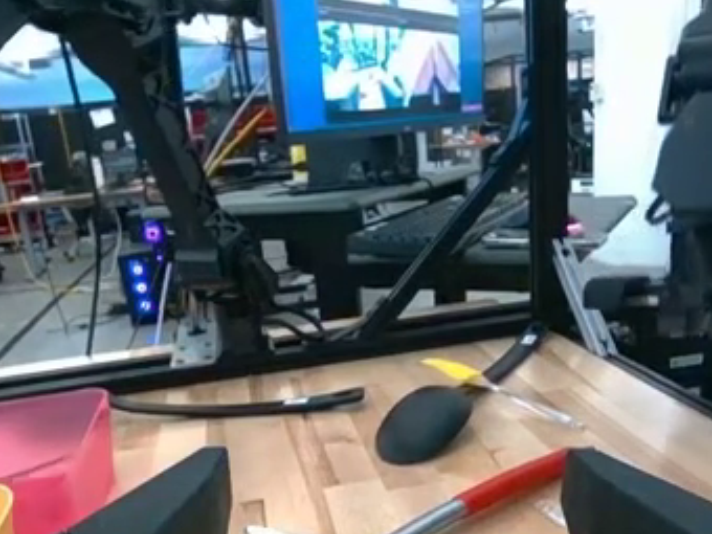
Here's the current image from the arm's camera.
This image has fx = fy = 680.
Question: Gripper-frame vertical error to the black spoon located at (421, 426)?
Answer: down 18.1 centimetres

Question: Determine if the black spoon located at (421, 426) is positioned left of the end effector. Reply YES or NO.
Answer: NO

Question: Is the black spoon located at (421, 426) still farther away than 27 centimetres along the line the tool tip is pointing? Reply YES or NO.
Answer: YES

